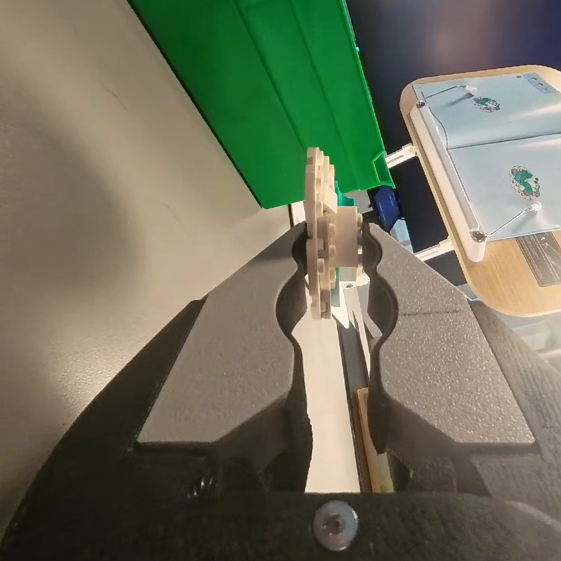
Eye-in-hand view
the partly built lego assembly at (322, 224) z distance from camera:
4.7in.
the open instruction booklet at (524, 160) distance from the partly built lego assembly at (322, 224):
15.3in.
the point at (436, 357) to the dark monitor at (500, 3) straight line:
58.6in.
depth at the open instruction booklet at (524, 160):
15.0in.
distance from camera to the dark monitor at (500, 3):
41.8in.
closest to lens, the point at (267, 41) or the point at (168, 341):
The point at (168, 341).
the point at (225, 54) observed depth:
8.4in.
